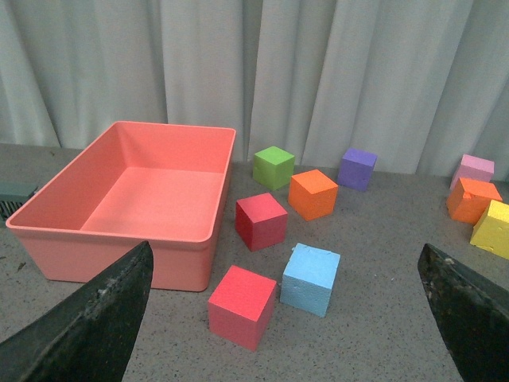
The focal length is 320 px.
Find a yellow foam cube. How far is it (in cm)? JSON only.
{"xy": [490, 235], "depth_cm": 51.3}
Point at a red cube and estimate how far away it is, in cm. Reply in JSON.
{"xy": [260, 216], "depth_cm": 47.1}
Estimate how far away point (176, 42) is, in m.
0.609
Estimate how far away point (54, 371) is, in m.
0.058
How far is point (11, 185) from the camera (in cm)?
55.9
